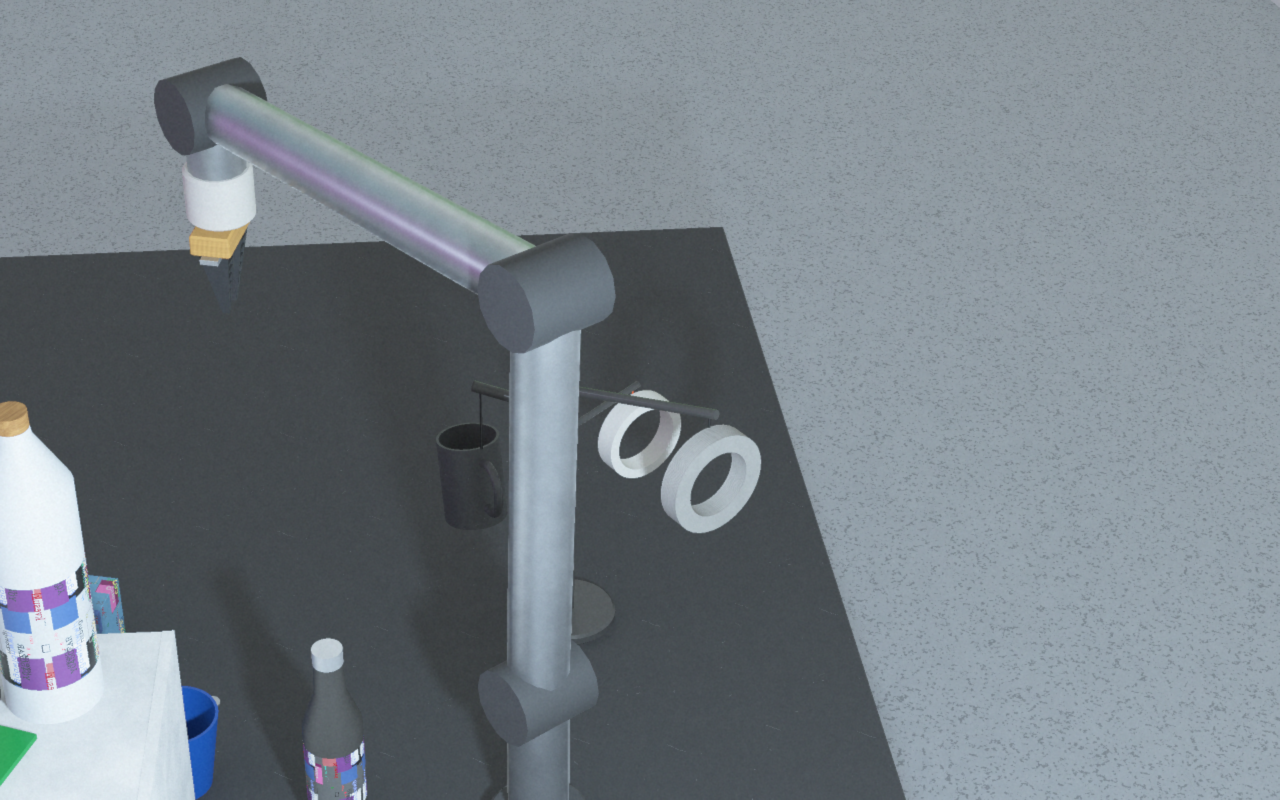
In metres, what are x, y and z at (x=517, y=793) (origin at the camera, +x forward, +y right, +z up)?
(2.164, -0.121, -0.389)

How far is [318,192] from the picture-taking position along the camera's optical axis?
2.043 m

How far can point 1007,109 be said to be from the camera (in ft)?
17.181

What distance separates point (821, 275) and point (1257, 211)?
103.9 cm

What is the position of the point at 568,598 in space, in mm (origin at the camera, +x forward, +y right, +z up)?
(2033, -66, -184)

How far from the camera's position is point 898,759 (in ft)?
11.067

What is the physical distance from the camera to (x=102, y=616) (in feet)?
7.761

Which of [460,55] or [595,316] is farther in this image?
[460,55]

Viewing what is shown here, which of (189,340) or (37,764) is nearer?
(37,764)

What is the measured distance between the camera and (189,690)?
226.3cm

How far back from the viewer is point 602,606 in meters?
2.512

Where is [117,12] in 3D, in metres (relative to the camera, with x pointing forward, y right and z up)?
(5.570, -1.330, 0.987)

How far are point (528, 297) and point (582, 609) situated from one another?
2.553 feet

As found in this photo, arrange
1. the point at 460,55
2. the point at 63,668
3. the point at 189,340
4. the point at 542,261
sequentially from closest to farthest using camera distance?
the point at 542,261 → the point at 63,668 → the point at 189,340 → the point at 460,55

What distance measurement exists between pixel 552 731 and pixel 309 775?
258mm

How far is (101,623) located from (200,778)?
0.756 ft

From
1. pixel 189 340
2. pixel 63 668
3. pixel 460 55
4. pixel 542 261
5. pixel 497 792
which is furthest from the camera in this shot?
pixel 460 55

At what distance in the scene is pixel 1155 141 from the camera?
511.7cm

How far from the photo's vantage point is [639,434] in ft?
9.260

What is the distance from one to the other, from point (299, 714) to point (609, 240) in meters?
1.088

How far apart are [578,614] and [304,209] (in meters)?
2.437

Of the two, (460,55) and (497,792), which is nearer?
(497,792)

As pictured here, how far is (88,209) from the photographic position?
4.728 metres
